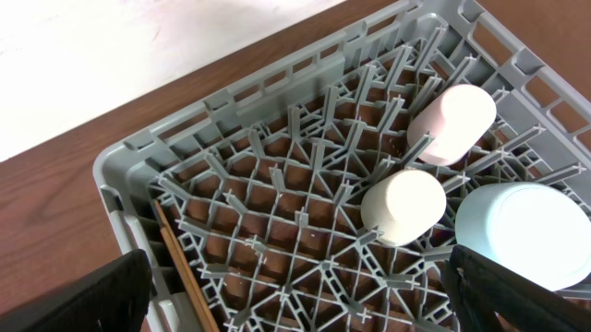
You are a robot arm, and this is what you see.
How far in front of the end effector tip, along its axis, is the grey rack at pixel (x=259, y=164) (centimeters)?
That'd be 29.1cm.
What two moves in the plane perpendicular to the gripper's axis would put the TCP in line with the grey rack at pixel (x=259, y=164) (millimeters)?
You'd move 46mm left and 94mm down.
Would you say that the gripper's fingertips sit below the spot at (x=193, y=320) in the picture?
No.
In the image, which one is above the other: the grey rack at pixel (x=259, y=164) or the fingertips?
In the image, the grey rack at pixel (x=259, y=164) is above the fingertips.
